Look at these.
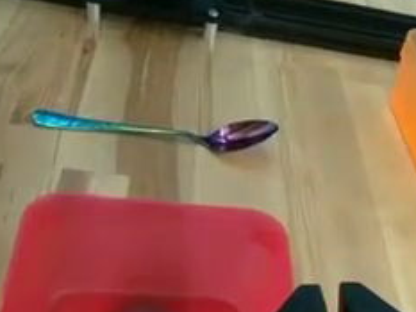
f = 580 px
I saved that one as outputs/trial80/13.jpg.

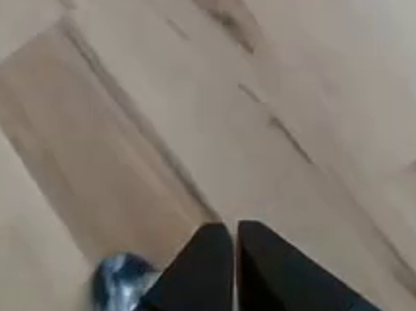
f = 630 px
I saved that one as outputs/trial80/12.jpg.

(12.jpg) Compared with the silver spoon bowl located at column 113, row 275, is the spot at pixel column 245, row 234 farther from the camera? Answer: no
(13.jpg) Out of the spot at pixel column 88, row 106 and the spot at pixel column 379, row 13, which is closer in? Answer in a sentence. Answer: For the spot at pixel column 88, row 106 versus the spot at pixel column 379, row 13, closer to the camera is the spot at pixel column 88, row 106.
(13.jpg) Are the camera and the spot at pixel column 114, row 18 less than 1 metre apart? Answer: yes
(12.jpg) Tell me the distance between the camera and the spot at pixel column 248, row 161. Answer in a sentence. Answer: The camera sees the spot at pixel column 248, row 161 at a depth of 0.194 metres.
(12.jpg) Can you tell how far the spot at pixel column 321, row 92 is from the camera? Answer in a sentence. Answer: The range from the camera to the spot at pixel column 321, row 92 is 0.192 metres.
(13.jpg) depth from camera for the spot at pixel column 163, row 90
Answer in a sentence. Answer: The camera depth at the spot at pixel column 163, row 90 is 0.488 metres.
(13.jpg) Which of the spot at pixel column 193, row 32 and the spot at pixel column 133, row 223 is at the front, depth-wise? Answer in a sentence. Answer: From the camera's viewpoint, the closer of the spot at pixel column 193, row 32 and the spot at pixel column 133, row 223 is the spot at pixel column 133, row 223.
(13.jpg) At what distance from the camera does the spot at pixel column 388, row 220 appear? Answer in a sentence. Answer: The camera sees the spot at pixel column 388, row 220 at a depth of 0.409 metres.
